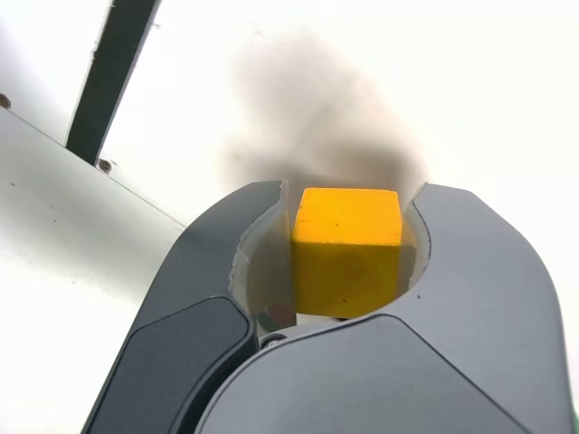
### For the black tape strip near column 113, row 73 and the spot at pixel column 76, row 268, whose distance to the camera is larger?
1) the spot at pixel column 76, row 268
2) the black tape strip near column 113, row 73
1)

### For the spot at pixel column 147, row 37 and the spot at pixel column 169, row 168, whose distance to the camera is larger?
1) the spot at pixel column 169, row 168
2) the spot at pixel column 147, row 37
1)

### For the spot at pixel column 121, row 306 and the spot at pixel column 121, row 76, whose distance to the camera is larger?
1) the spot at pixel column 121, row 76
2) the spot at pixel column 121, row 306
2)

